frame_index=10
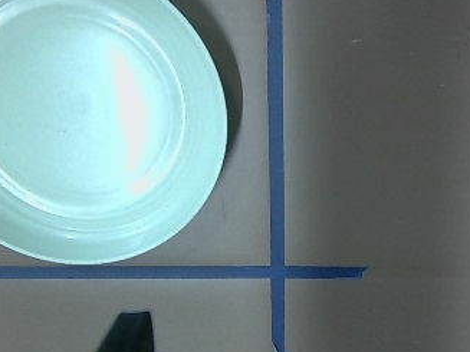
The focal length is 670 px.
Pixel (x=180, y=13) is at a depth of 393 millimeters.
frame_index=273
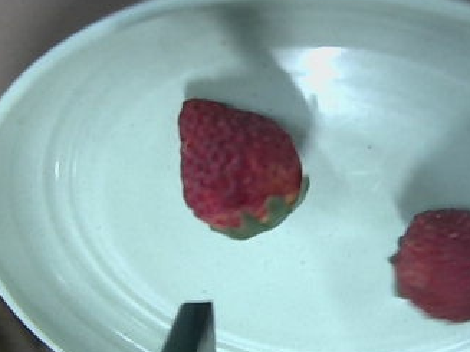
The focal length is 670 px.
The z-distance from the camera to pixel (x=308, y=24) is 143 millimeters.
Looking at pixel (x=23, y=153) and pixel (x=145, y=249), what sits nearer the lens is pixel (x=23, y=153).
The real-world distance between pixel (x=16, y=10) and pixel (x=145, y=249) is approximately 85 millimeters.
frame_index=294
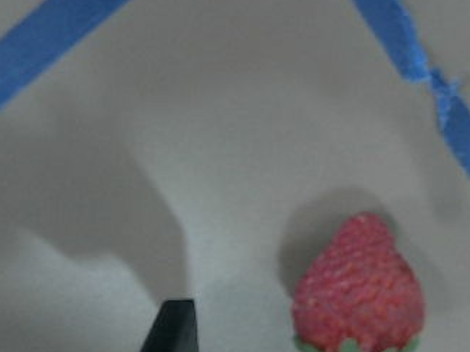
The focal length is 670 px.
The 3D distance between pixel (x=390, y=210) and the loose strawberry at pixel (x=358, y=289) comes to 30 millimeters.
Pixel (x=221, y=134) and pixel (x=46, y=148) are 37 millimeters apart.
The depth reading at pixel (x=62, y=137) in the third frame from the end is 448 millimeters.
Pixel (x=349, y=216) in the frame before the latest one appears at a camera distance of 198 millimeters.
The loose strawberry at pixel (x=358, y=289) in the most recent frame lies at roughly 147 millimeters from the camera.
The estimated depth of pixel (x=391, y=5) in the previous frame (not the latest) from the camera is 132 millimeters.
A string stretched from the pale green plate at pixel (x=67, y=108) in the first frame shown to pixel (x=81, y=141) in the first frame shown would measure 23 millimeters.
